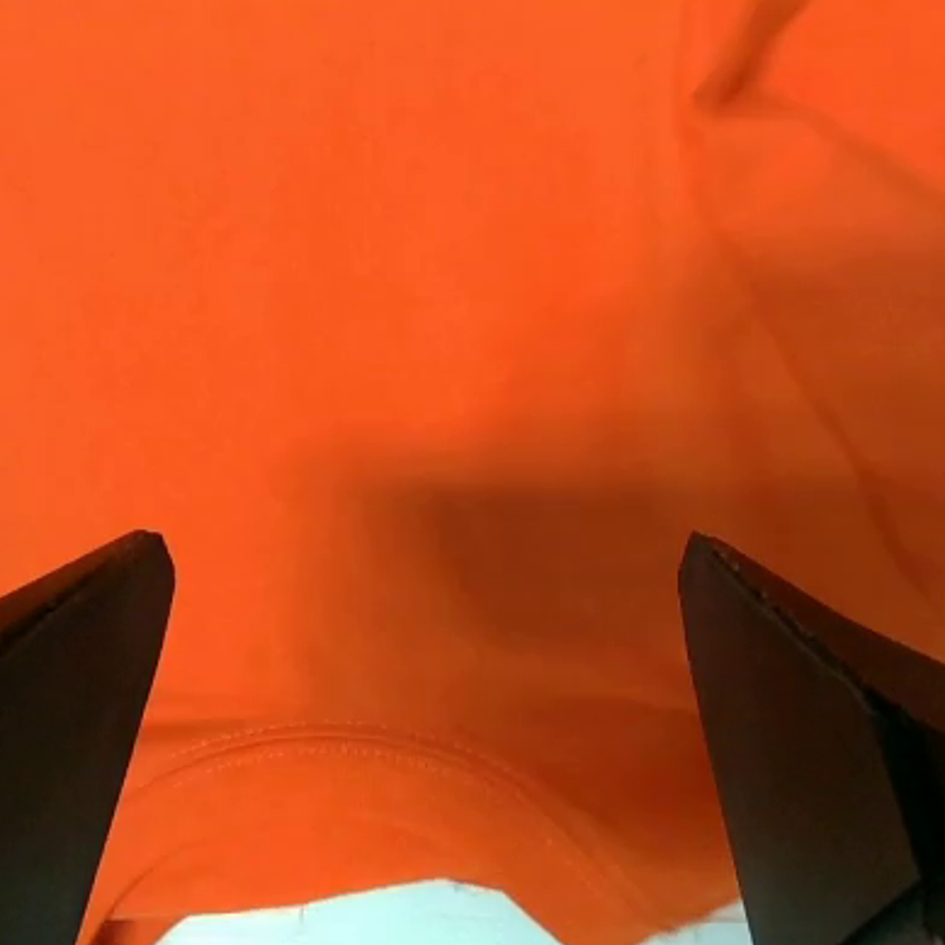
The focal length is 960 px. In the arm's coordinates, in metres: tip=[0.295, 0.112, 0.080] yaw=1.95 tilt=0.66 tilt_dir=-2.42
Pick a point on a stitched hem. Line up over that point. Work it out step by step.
Stitched hem: pixel (346, 751)
Going straight down, the gripper lands at: (512, 451)
Offset right in the picture ≈ -0.042 m
Offset up in the picture ≈ -0.083 m
Picture right, in the arm's axes = (cos(yaw), sin(yaw)) = (cos(1.95), sin(1.95)) = (-0.370, 0.929)
Picture up, in the arm's axes = (-sin(yaw), cos(yaw)) = (-0.929, -0.370)
Move = offset right * picture right + offset up * picture up = -0.042 * (-0.370, 0.929) + (-0.083) * (-0.929, -0.370) = (0.093, -0.008) m
Goal = tip + move = (0.295, 0.112) + (0.093, -0.008) = (0.388, 0.104) m
Length of the move = sqrt(0.093^2 + (-0.008)^2) = 0.093 m
Lined up already (within 0.02 m)? 0.093 >= 0.02, so no
